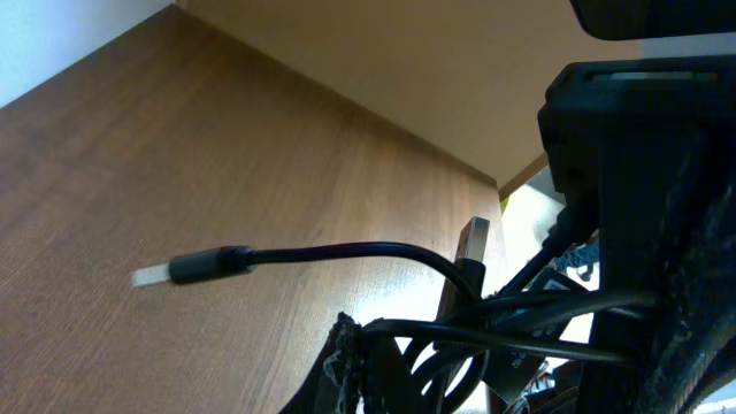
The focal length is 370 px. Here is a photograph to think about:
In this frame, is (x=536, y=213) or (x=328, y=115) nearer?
(x=328, y=115)

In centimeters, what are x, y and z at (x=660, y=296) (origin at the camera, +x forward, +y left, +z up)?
(7.8, -6.2, -1.9)

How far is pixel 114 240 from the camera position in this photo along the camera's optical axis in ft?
1.373

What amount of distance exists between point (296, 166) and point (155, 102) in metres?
0.230

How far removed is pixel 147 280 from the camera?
411mm

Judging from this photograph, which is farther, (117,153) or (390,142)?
(390,142)

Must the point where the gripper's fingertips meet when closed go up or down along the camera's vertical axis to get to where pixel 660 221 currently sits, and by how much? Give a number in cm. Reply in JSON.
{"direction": "up", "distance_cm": 3.1}

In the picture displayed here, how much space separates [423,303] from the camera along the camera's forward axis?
576 millimetres

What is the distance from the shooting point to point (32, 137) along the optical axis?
0.446m

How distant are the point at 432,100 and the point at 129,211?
1.933ft

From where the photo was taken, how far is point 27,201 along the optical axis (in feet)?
1.315

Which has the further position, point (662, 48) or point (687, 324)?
point (662, 48)

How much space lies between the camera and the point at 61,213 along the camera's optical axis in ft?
1.344

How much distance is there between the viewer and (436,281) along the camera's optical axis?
0.615 metres

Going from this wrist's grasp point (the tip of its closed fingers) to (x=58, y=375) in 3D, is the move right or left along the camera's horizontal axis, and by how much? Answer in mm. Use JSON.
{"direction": "left", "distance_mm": 276}

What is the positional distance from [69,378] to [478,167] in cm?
80.9

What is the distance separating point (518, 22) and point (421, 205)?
0.366 metres

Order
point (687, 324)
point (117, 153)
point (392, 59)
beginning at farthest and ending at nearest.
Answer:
1. point (392, 59)
2. point (117, 153)
3. point (687, 324)

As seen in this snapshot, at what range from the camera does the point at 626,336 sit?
0.272ft

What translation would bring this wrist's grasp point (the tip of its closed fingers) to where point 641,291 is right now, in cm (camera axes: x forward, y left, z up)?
(-1.5, -6.0, 1.6)

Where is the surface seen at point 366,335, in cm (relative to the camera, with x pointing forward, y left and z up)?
(8.3, 0.1, -2.8)

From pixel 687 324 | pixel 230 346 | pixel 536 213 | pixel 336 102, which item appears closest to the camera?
pixel 687 324

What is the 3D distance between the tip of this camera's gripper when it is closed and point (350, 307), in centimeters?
42.9

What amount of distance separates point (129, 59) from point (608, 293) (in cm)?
71.8

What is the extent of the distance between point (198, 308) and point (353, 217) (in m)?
0.275

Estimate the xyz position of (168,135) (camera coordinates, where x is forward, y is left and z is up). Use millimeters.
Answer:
(539, 291, 105)

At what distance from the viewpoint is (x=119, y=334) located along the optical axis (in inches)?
14.52
